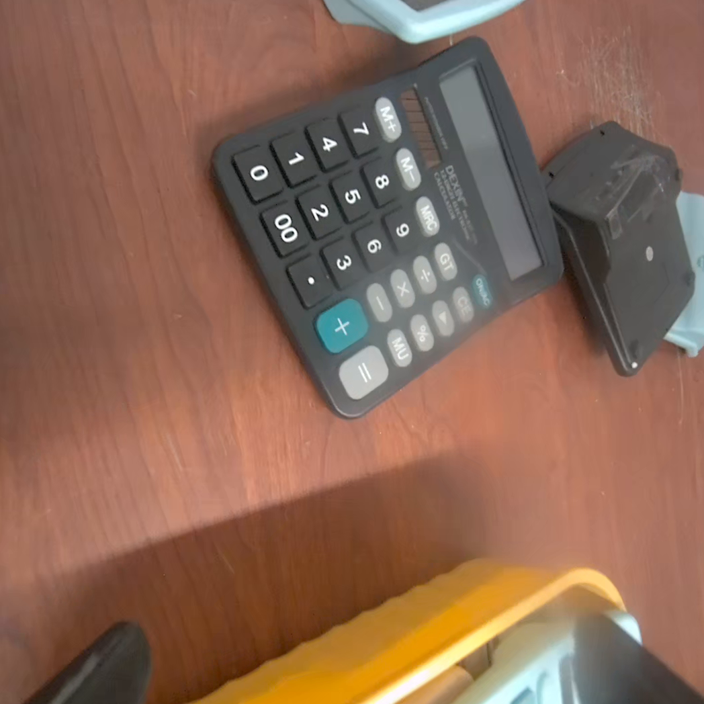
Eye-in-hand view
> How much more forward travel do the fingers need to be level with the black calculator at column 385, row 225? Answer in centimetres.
roughly 14.6 centimeters
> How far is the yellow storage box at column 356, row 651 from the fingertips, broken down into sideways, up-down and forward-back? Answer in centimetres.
left 0.3 centimeters, down 7.5 centimeters and forward 4.6 centimeters
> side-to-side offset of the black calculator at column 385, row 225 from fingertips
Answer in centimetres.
right 0.9 centimeters
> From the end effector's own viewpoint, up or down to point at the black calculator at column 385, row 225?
up
